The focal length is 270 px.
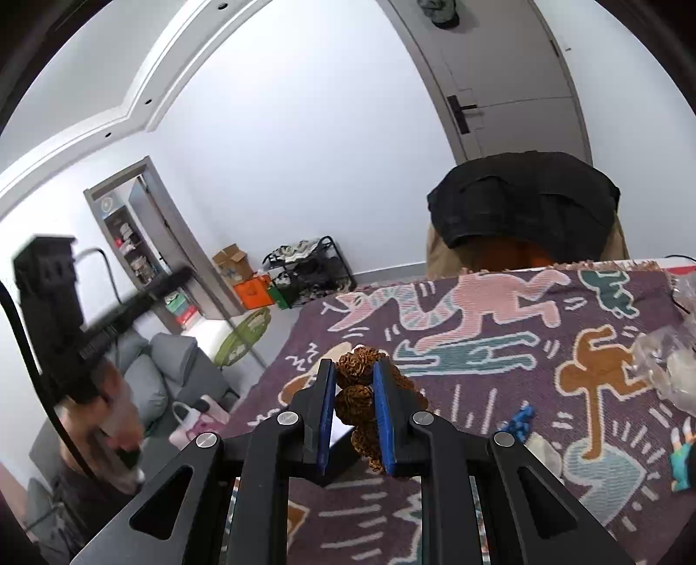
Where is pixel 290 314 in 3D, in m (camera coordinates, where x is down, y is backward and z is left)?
(0.128, -2.301, 0.537)

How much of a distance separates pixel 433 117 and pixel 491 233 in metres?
1.14

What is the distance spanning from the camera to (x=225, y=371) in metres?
2.02

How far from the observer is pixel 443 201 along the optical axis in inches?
23.30

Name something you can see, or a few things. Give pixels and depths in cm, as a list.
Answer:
- patterned cloth (500, 348): 33.2 cm

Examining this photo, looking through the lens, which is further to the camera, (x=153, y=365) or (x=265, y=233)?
(x=265, y=233)

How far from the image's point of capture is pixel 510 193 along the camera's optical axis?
498 mm

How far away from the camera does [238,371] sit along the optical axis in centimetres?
193.5

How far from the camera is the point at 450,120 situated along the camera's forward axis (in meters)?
1.18

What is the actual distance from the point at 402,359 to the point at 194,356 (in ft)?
4.78

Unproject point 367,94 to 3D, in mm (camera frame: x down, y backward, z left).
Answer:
(-1211, -1245, -89)

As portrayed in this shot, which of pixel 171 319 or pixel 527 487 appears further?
pixel 171 319

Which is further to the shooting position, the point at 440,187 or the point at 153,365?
the point at 153,365

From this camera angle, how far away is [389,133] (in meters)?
1.37

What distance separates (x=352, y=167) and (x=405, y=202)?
420 millimetres

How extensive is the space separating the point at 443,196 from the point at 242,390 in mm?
1745

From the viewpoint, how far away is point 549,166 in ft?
1.43

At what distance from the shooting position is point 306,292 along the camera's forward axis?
218.6cm
